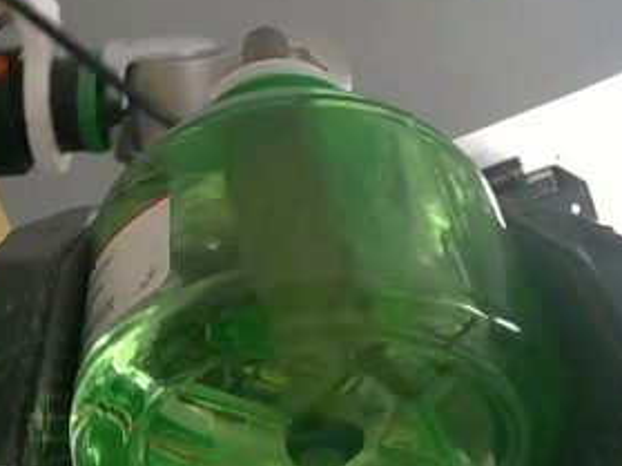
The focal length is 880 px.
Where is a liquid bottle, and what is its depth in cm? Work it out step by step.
Position in the image: (317, 397)
Edge pixels: (89, 299), (547, 350)
Size in the image = sqrt((547 - 89)^2 + (350 - 299)^2) = 461 px
Physical size ≈ 3.8 cm
Distance from the camera = focal length * physical size / size in the image = 880 * 3.8 / 461 = 7.3 cm
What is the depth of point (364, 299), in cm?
6.7
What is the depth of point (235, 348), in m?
0.070
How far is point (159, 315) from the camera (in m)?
0.068
